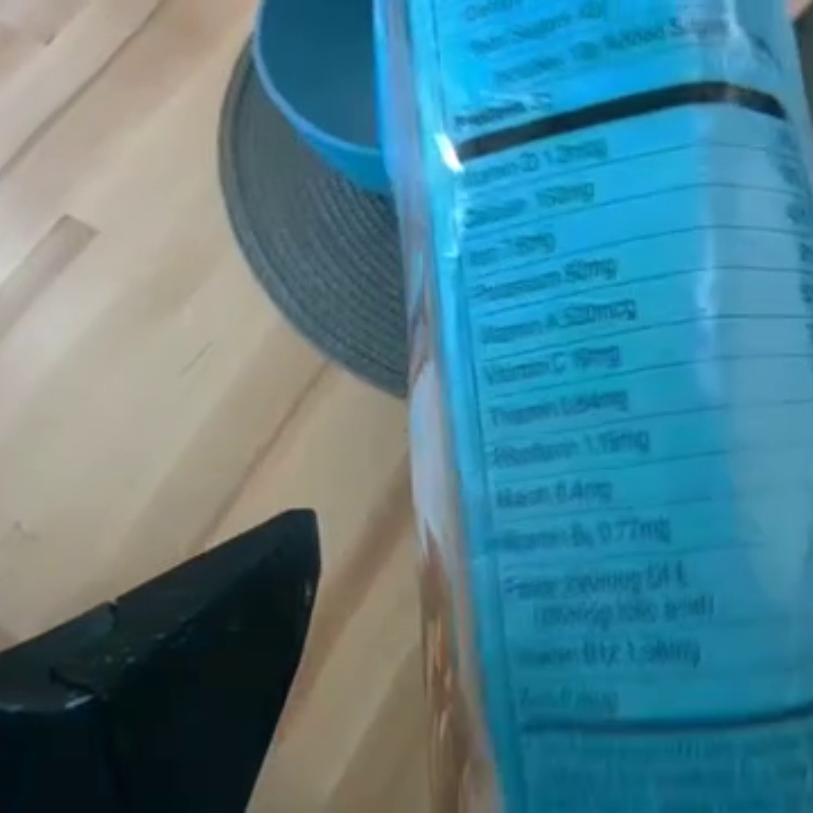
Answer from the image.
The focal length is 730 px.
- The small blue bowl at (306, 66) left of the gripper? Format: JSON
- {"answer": true}
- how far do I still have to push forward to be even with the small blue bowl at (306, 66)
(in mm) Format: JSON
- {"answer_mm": 255}
